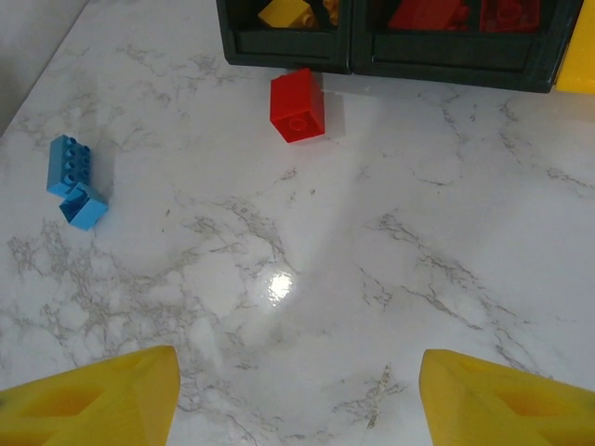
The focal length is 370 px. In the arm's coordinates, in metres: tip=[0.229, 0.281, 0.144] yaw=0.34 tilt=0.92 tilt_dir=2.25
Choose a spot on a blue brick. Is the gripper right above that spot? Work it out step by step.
Blue brick: pixel (69, 167)
Going straight down, the gripper lands at: (394, 380)
Offset right in the picture ~ -0.291 m
Offset up in the picture ~ 0.192 m
Picture right, in the arm's axes = (cos(yaw), sin(yaw)) = (cos(0.34), sin(0.34)) = (0.943, 0.333)
Picture up, in the arm's axes = (-sin(yaw), cos(yaw)) = (-0.333, 0.943)
Move = offset right * picture right + offset up * picture up = -0.291 * (0.943, 0.333) + 0.192 * (-0.333, 0.943) = (-0.338, 0.084) m
Goal = tip + move = (0.229, 0.281) + (-0.338, 0.084) = (-0.109, 0.365) m
Distance to move = sqrt((-0.338)**2 + 0.084**2) = 0.348 m
Lined up (within 0.02 m)? 0.348 >= 0.02, so no
